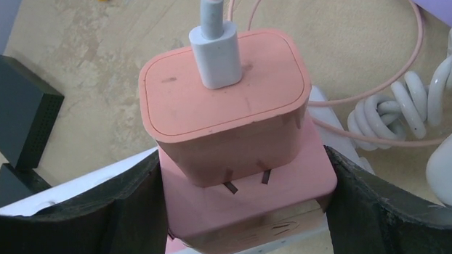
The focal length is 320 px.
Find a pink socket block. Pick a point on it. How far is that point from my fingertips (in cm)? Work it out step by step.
Where the fingertips would meet: pixel (250, 156), depth ≈ 14.8 cm
Pink socket block: pixel (224, 129), depth ≈ 8.3 cm
Forward = object depth - fingertip depth = 8.3 - 14.8 = -6.5 cm
Right of the fingertips ≈ -0.6 cm
Down from the fingertips ≈ -1.9 cm
Distance = √(forward² + right² + down²) = √((-6.5)² + (-0.6)² + (-1.9)²) = 6.8 cm
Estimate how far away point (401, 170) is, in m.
0.203
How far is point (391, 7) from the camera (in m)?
0.221
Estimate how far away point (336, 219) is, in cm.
11.8
